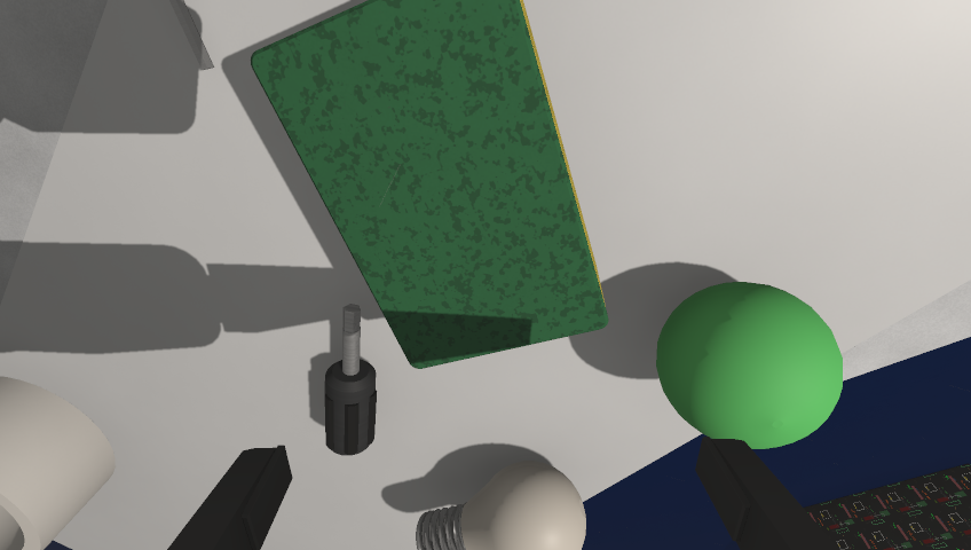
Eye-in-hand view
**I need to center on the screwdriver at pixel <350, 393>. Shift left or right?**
Should be left.

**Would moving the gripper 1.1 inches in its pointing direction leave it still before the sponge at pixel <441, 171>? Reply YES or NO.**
YES

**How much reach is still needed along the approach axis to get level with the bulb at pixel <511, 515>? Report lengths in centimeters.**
Roughly 6.8 centimeters ahead of the tips.

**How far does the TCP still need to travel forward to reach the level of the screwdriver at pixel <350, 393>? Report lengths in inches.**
Still 3.4 inches.

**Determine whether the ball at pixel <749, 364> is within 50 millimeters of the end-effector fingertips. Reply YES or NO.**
NO

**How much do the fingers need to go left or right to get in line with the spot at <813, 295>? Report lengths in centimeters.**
12.5 centimeters to the right, more or less.

